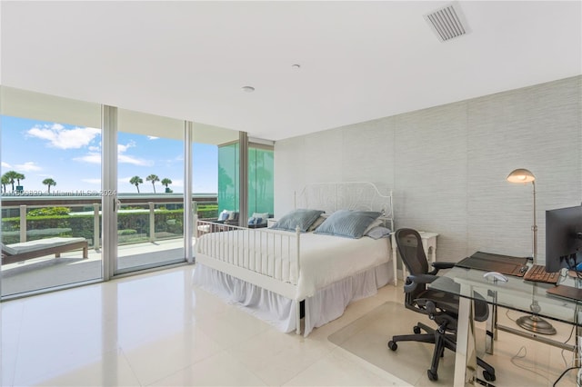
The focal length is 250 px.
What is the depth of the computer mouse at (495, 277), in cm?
171.9
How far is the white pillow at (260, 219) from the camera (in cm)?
546.1
